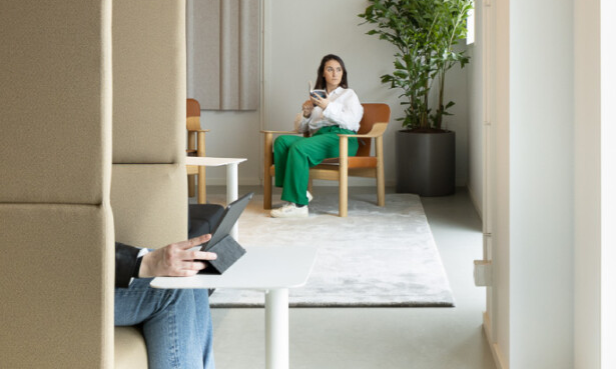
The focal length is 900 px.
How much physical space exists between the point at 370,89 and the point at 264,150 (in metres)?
1.94

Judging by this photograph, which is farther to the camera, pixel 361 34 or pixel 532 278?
pixel 361 34

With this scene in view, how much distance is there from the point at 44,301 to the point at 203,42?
7335 millimetres

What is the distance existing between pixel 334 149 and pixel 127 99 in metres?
4.89

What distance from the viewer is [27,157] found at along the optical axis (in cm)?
182

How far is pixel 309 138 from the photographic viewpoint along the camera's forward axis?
23.6 feet

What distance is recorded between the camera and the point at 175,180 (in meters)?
2.50

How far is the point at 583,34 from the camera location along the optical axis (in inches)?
104

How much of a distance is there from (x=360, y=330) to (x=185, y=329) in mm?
1676

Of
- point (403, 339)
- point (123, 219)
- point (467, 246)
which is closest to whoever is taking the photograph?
point (123, 219)

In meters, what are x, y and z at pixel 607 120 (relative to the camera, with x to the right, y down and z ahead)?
(0.80, -0.17, 2.36)

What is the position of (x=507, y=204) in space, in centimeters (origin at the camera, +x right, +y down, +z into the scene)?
(67, 7, 298)

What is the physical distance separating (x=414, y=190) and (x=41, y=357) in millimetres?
6416

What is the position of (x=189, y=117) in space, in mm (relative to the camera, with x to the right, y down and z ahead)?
(-1033, -596, 8107)

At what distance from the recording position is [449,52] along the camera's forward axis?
306 inches

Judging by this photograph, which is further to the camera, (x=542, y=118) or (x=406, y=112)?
(x=406, y=112)

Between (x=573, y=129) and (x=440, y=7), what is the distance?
488 centimetres

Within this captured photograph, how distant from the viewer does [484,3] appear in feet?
12.2

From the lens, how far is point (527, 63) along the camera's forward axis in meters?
2.84

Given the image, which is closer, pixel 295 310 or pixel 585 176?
pixel 585 176

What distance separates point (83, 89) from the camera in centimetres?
181

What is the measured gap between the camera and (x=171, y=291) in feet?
6.76

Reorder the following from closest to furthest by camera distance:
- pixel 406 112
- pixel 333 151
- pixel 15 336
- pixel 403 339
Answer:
1. pixel 15 336
2. pixel 403 339
3. pixel 333 151
4. pixel 406 112
